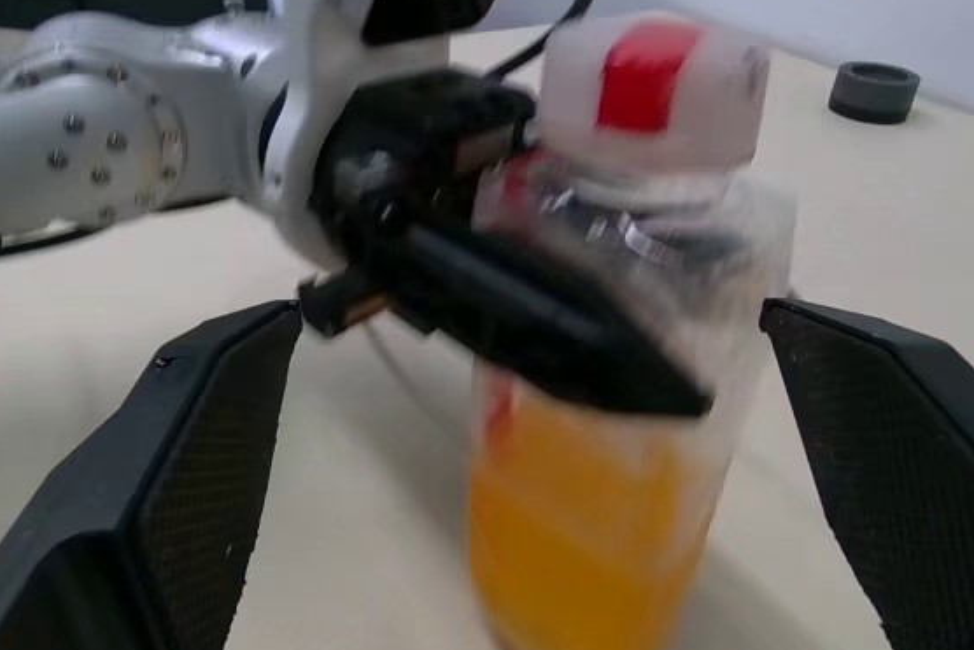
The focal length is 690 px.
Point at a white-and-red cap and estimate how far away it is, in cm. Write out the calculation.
Position in the image: (643, 93)
Edges: (544, 82), (761, 110)
Span in pixels = sqrt((761 - 544)**2 + (110 - 82)**2) = 219 px
Real span ~ 4.0 cm
Distance = focal length * real span / span in pixels = 690 * 4.0 / 219 = 12.6 cm
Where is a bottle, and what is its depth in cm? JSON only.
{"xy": [633, 216], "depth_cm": 12.6}
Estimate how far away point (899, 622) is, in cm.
7.2
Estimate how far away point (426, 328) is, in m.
0.153
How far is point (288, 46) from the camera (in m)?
0.173
